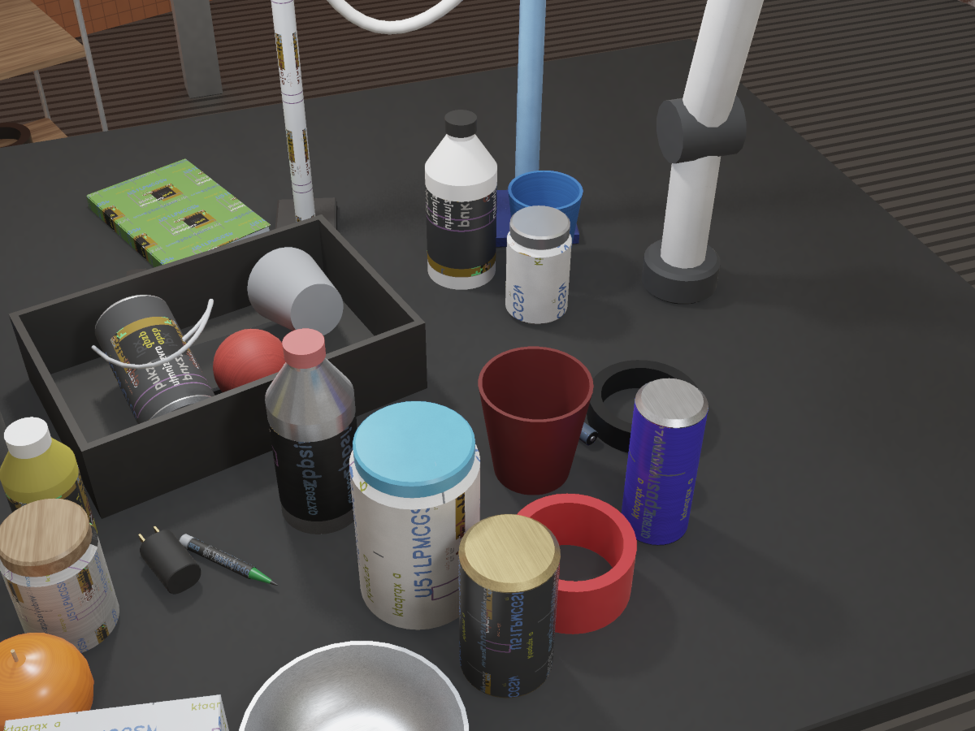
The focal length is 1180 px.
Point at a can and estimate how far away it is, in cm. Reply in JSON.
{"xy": [148, 343], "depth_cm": 98.0}
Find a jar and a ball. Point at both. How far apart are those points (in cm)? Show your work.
Jar: pixel (538, 265), depth ~ 108.6 cm
Ball: pixel (247, 358), depth ~ 99.6 cm
Difference across the image ~ 26.3 cm
Depth difference = 108.6 - 99.6 = 9.0 cm
Distance = sqrt(difference across the image**2 + depth difference**2) = sqrt(26.3**2 + 9.0**2) = 27.8 cm
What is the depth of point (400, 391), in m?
1.050
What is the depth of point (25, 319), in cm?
102.7
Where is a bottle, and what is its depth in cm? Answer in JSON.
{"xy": [312, 435], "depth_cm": 86.4}
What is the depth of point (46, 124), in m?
2.193
